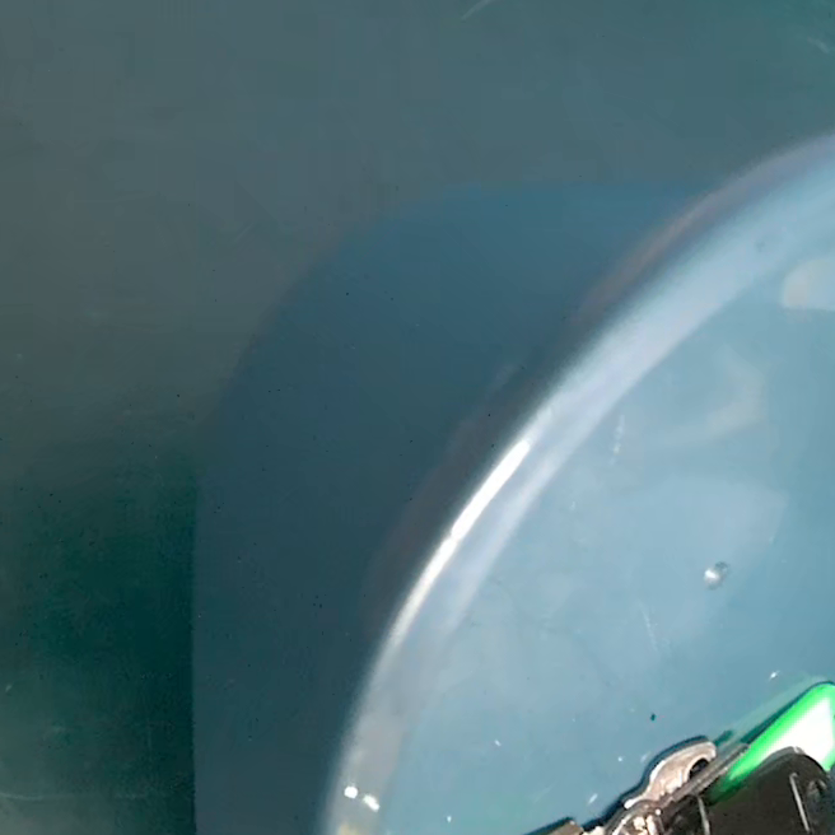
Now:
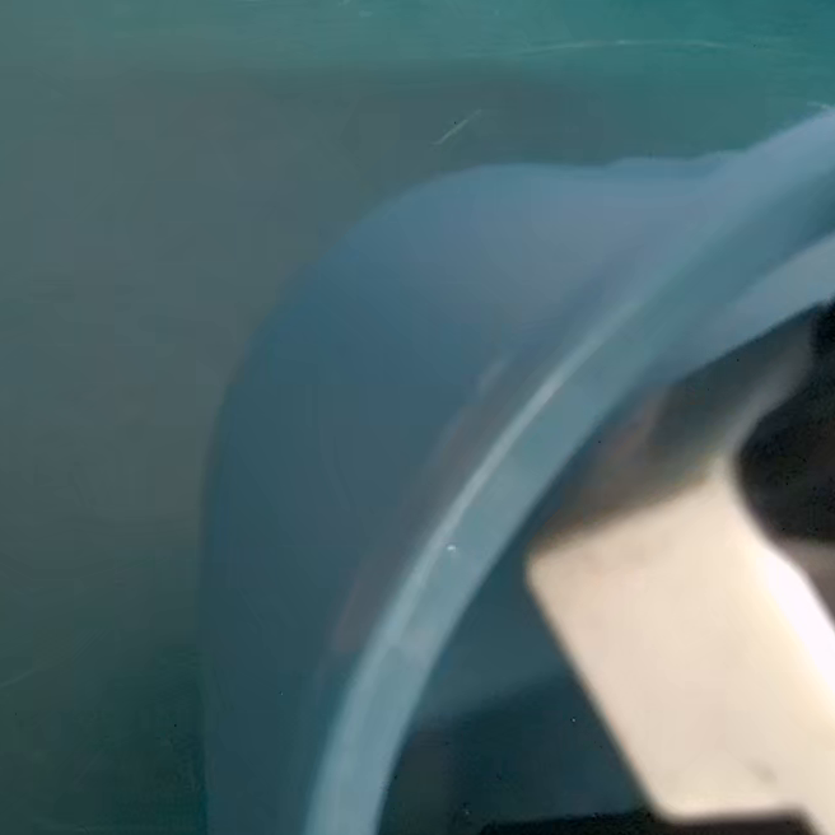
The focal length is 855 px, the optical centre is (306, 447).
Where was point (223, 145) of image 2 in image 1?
out of view
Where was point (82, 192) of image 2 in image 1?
[56, 6]
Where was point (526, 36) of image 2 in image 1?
out of view
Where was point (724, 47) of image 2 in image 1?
out of view
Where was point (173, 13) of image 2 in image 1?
out of view
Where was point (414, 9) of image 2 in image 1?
out of view
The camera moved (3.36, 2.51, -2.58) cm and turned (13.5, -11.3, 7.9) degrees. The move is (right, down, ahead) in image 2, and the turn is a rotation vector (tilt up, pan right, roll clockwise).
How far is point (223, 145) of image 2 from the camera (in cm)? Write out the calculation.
Match in image 1: out of view, so can't triangulate
Depth by eye ≈ 22.2 cm
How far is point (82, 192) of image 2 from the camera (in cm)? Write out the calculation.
Match in image 1: (56, 6)
Lens distortion: small, but non-square pixels can throw off triangulation
Depth by eye ≈ 20.6 cm
